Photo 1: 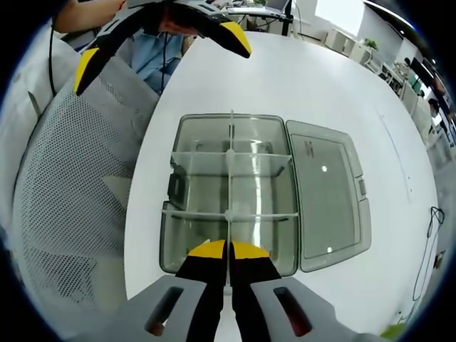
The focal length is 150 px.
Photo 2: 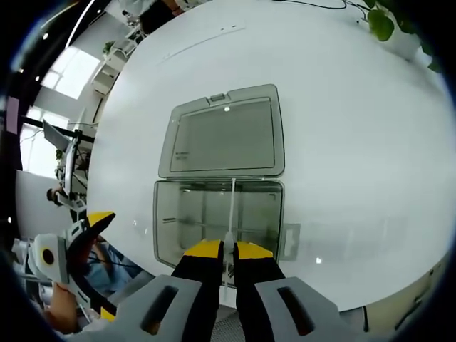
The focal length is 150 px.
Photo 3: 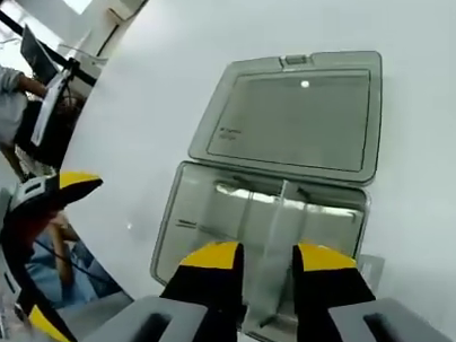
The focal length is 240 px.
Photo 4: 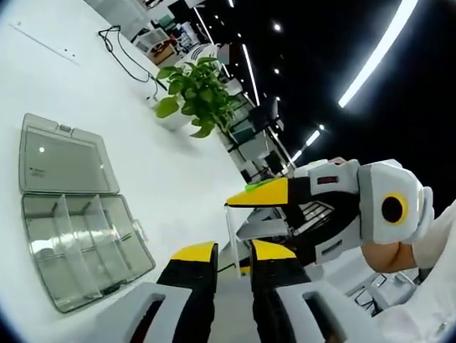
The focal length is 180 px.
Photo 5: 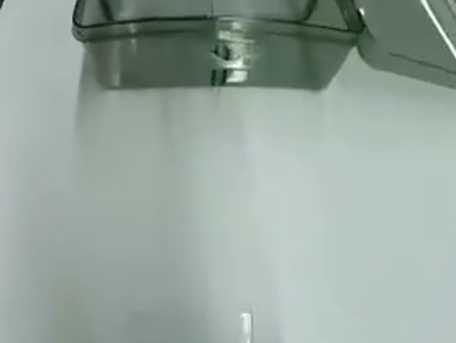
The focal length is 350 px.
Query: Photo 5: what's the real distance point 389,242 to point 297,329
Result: I'd say 5.7 cm.
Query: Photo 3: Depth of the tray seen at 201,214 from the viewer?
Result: Somewhere near 24.1 cm.
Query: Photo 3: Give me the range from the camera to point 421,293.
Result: 11.2 cm, roughly.
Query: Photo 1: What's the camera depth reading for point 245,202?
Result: That's 16.5 cm.
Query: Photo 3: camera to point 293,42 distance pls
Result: Approximately 24.4 cm.
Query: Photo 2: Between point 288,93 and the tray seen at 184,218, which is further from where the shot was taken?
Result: The tray seen at 184,218, by depth.
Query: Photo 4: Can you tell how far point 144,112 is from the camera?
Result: Maybe 53.6 cm.
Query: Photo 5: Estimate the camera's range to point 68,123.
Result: Its depth is about 14.8 cm.
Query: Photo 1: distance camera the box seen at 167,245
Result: Close to 11.0 cm.
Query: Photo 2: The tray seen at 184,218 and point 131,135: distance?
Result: The distance is about 26.8 cm.
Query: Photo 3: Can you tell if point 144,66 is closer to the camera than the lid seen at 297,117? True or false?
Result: False
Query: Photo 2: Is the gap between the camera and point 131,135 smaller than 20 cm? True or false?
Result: False
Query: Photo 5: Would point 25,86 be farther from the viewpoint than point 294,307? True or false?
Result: True
